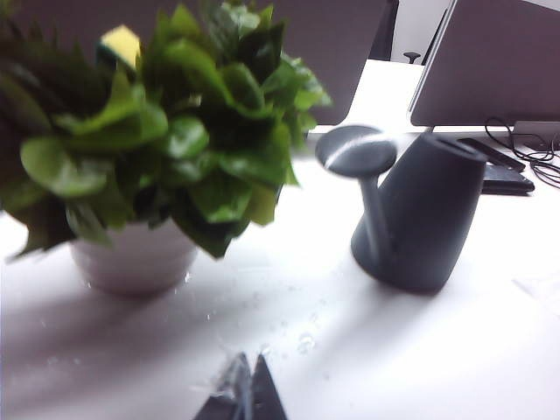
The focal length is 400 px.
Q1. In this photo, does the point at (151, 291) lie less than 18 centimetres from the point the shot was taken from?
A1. No

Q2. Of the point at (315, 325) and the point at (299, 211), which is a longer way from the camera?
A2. The point at (299, 211)

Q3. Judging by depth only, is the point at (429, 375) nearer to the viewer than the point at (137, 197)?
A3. No

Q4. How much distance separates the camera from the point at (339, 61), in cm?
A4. 76.9 centimetres

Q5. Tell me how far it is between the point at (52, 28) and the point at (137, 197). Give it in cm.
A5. 42.2 centimetres

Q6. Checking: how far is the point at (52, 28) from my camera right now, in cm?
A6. 50.5 centimetres

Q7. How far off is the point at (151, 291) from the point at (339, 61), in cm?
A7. 57.6 centimetres

